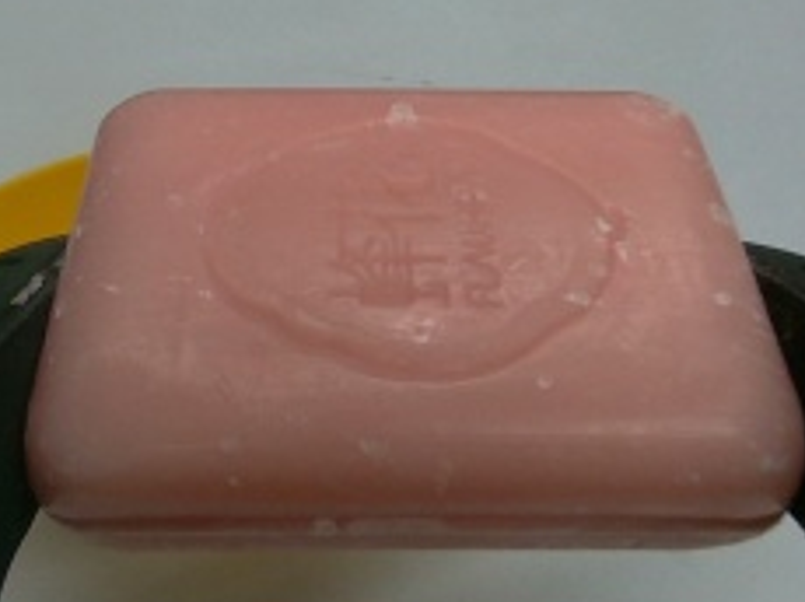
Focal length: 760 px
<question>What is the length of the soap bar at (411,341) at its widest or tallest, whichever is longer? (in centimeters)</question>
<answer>I make the soap bar at (411,341) about 6.7 centimeters.</answer>
